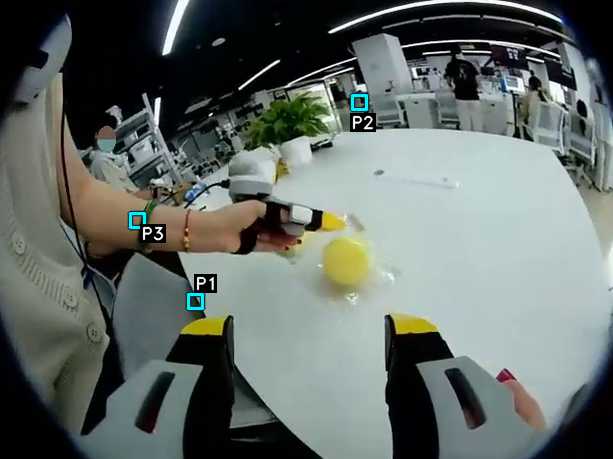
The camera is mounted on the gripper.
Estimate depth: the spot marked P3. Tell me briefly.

The camera is 8.1 inches from the spot marked P3.

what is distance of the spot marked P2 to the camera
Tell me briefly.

Depth: 187.2 inches.

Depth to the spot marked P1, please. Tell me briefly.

Roughly 17.0 inches.

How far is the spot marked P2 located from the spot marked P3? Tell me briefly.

It's about 234.7 inches.

